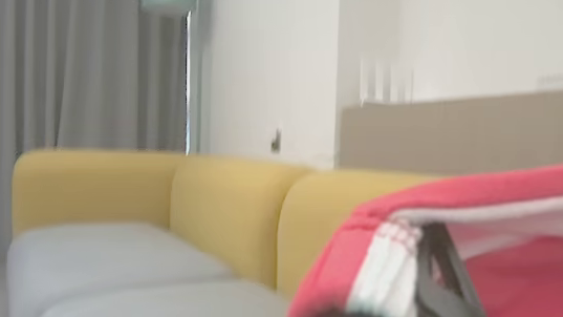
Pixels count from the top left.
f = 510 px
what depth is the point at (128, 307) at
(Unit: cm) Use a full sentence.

The point at (128, 307) sits 120.6 cm from the camera.

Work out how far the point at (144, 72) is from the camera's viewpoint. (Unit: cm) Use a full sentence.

Relative to the camera, the point at (144, 72) sits at a depth of 356.2 cm.

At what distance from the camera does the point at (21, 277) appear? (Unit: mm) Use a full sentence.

The range from the camera to the point at (21, 277) is 1764 mm.

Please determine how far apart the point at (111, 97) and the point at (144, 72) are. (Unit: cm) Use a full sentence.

The direct distance between the point at (111, 97) and the point at (144, 72) works out to 25.1 cm.

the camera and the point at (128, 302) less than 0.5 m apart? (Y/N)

N.

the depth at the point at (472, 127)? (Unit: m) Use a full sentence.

The z-distance from the camera to the point at (472, 127) is 1.250 m.

